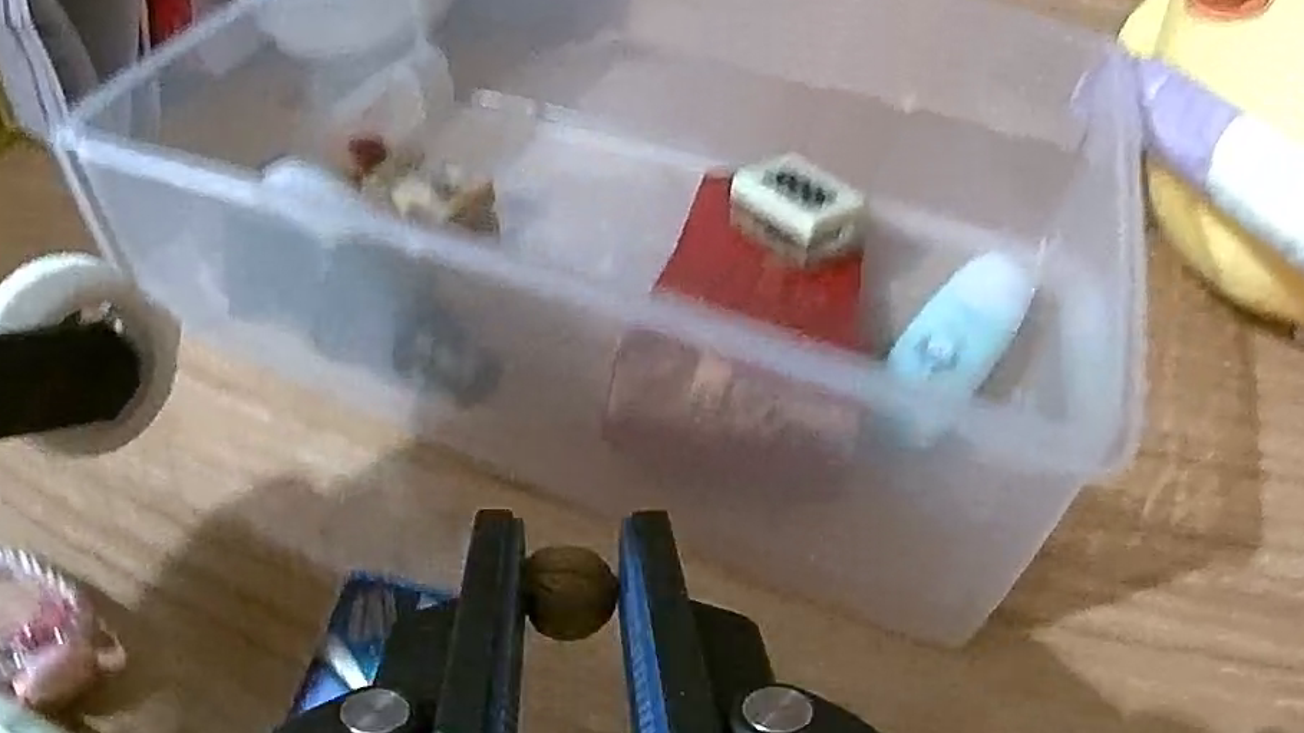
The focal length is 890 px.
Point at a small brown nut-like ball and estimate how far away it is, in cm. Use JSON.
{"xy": [573, 594], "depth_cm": 11.1}
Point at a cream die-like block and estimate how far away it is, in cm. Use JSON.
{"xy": [799, 204], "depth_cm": 24.2}
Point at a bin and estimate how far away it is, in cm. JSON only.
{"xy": [1039, 515], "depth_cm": 12.9}
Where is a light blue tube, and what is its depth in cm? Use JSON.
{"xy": [957, 340], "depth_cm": 21.2}
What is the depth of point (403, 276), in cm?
17.3
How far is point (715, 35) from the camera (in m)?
0.273
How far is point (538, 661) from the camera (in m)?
0.177
